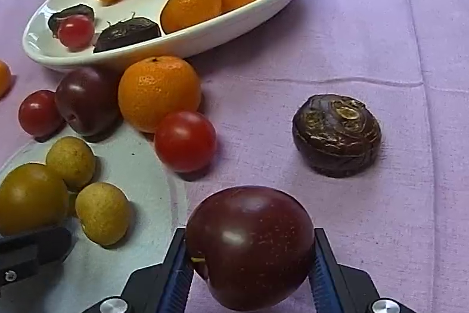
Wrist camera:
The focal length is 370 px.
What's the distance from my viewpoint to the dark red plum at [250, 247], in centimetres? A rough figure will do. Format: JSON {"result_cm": 10}
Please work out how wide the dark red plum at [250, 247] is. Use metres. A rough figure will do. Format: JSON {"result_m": 0.04}
